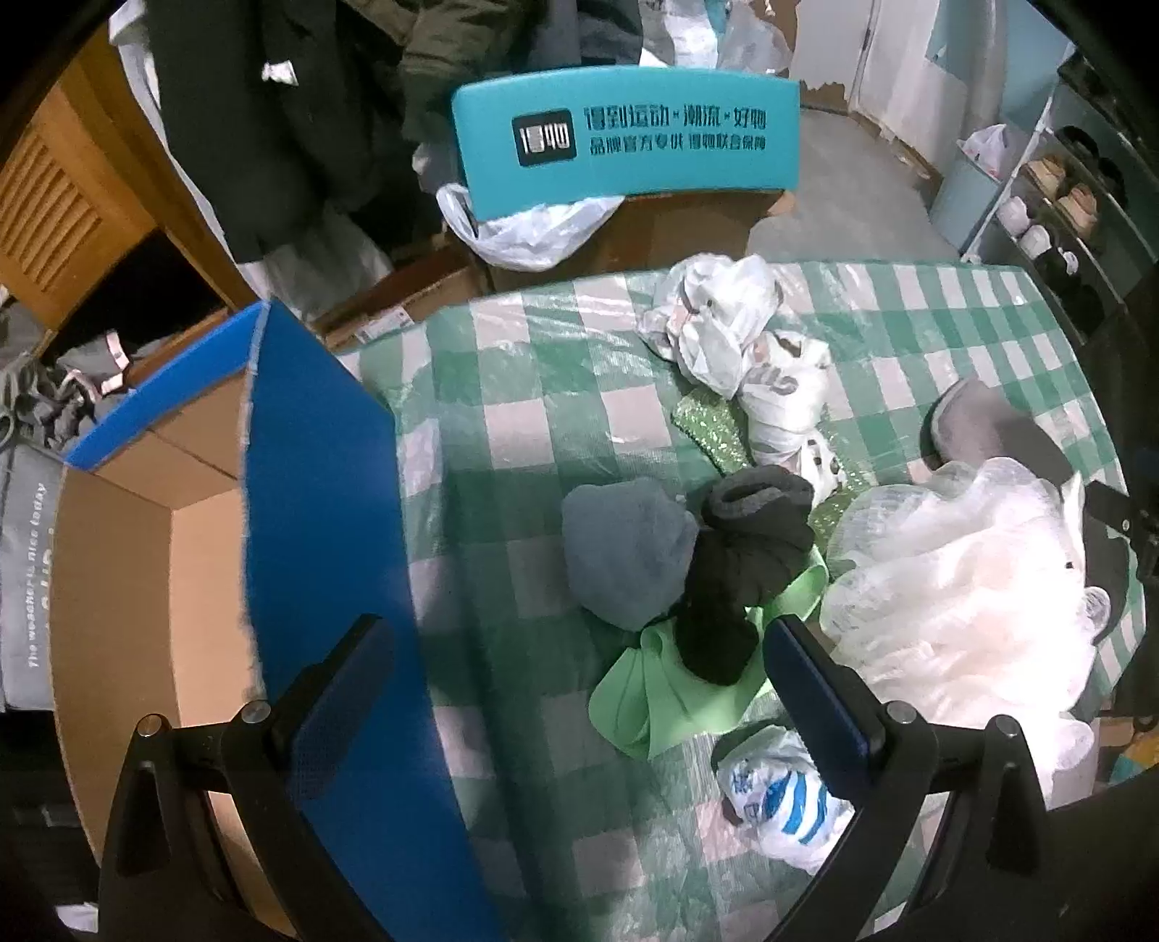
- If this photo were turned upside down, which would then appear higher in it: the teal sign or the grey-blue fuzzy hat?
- The grey-blue fuzzy hat.
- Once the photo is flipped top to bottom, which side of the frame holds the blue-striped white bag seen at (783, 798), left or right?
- Right.
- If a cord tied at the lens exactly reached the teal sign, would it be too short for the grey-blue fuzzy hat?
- No.
